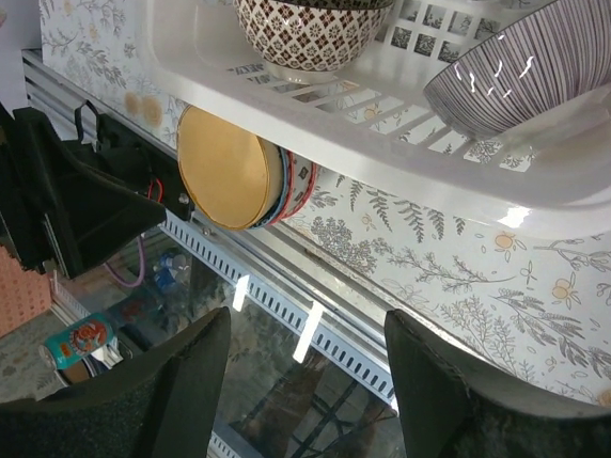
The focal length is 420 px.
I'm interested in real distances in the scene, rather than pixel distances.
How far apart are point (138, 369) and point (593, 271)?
13.60 inches

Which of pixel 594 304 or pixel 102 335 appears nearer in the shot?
pixel 594 304

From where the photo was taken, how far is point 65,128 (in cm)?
66.4

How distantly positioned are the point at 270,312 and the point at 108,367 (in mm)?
469

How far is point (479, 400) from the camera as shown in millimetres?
66

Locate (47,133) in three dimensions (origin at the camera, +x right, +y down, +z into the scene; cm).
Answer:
(-13.7, -5.1, 22.1)

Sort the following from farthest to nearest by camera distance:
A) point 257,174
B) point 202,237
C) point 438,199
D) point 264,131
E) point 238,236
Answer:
point 202,237, point 238,236, point 257,174, point 264,131, point 438,199

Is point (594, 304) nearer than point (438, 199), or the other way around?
point (438, 199)

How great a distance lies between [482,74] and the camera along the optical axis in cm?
20.3

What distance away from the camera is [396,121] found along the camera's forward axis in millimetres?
363

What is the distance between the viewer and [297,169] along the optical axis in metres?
0.339

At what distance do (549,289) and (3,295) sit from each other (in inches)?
37.75

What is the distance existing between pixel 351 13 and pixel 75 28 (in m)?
0.485

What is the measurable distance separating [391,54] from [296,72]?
3.49 inches

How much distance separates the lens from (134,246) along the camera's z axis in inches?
26.48

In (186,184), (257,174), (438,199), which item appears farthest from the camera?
(186,184)

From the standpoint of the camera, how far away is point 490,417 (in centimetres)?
6.1

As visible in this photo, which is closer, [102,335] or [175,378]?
[175,378]

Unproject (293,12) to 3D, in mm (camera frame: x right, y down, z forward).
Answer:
(-7, -131, 251)

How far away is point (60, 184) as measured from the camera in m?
0.242

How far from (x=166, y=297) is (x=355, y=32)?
1.739ft

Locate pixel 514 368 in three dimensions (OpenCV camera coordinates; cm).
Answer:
(3.8, 2.6, 7.6)

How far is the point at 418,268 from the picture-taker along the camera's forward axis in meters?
0.399
